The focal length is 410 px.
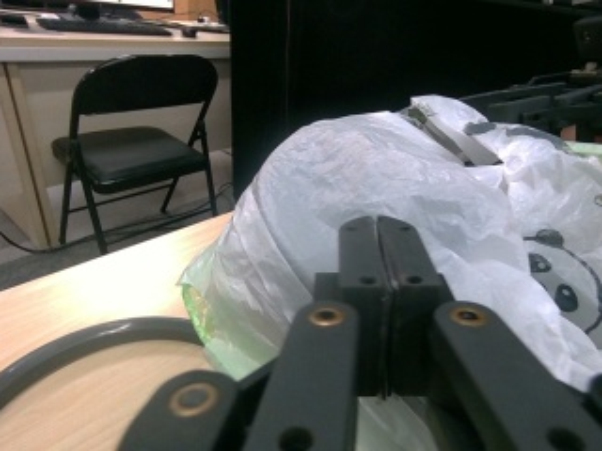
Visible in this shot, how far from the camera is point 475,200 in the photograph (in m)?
0.145

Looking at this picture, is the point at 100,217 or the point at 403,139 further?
the point at 100,217

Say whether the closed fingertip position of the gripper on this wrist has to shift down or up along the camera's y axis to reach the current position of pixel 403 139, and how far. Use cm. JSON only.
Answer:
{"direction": "up", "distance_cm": 4.5}

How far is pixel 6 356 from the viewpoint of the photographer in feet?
1.325

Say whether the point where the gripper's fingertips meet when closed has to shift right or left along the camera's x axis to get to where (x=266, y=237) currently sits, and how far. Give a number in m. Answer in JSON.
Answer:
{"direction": "left", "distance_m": 0.031}

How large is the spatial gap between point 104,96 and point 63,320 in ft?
2.885

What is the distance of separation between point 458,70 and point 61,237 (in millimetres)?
1541

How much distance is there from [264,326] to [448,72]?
1.376 metres

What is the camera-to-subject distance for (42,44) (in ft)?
4.268

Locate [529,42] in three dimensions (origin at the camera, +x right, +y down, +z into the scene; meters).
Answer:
(0.649, -0.522, 1.098)

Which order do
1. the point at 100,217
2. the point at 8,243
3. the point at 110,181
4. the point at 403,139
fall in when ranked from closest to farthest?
the point at 403,139 < the point at 110,181 < the point at 8,243 < the point at 100,217

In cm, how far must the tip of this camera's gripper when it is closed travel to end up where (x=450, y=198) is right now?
4.8

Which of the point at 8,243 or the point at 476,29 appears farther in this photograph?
the point at 8,243

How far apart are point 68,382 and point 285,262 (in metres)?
0.354

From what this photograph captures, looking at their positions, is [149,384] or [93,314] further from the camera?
[93,314]

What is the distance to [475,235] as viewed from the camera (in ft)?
0.441

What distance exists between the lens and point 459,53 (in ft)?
4.114

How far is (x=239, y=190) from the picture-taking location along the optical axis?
1.759 metres

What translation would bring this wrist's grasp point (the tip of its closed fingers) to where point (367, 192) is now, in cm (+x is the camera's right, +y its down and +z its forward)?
(0.4, -1.8, 3.2)

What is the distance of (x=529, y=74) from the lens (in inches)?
44.22

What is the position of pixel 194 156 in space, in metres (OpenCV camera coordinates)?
(-0.373, -0.244, 1.476)

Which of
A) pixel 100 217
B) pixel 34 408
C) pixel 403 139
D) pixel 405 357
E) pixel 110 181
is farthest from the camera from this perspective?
pixel 100 217

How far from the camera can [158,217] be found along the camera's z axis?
1.860 metres

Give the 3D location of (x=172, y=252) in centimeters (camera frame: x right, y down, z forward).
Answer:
(-17.4, 3.7, 56.9)

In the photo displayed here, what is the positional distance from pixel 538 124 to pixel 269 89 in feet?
4.815

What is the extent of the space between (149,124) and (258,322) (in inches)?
66.87

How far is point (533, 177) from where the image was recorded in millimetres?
188
